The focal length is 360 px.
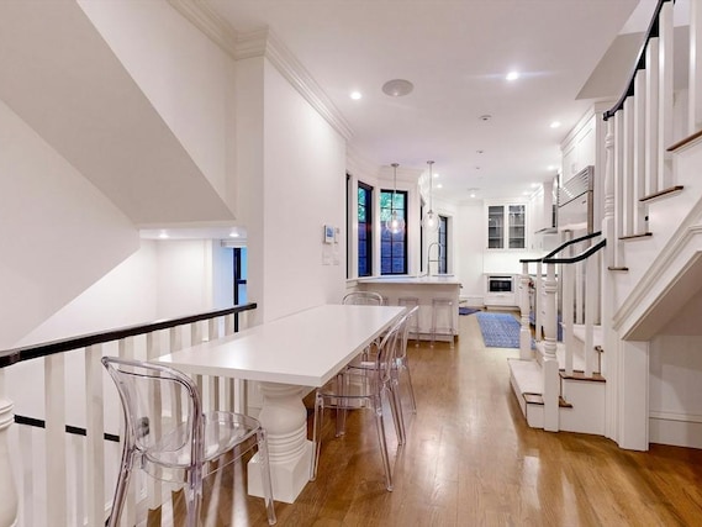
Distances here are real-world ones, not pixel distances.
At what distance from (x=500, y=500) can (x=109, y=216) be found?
3.14 m

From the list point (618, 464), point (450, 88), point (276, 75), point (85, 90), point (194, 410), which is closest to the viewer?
point (194, 410)

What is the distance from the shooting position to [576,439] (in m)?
2.50

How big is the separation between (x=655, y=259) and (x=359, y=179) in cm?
395

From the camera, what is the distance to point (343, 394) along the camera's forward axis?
2228 millimetres

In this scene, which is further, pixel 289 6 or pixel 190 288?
pixel 190 288

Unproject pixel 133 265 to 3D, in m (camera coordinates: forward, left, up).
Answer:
(3.47, 2.16, -0.02)

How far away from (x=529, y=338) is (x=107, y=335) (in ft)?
12.1

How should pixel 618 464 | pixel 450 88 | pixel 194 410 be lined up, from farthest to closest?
1. pixel 450 88
2. pixel 618 464
3. pixel 194 410

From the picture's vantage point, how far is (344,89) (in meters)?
3.30

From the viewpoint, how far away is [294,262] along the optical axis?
9.89 feet

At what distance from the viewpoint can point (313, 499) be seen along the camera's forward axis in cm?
185

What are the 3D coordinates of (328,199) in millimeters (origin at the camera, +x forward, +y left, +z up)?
(3826, 243, 686)

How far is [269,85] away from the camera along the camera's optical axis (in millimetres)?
2647

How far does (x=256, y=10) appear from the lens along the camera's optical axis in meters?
2.27

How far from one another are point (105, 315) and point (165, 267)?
778mm

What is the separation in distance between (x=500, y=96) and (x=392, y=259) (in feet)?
11.3

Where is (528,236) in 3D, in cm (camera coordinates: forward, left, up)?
(871, -423, 65)

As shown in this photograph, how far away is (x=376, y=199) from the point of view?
5965 millimetres

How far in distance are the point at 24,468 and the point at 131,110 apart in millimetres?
1899

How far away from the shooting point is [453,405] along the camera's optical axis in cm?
307

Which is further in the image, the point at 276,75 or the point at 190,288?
the point at 190,288

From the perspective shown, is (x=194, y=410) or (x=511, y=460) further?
(x=511, y=460)
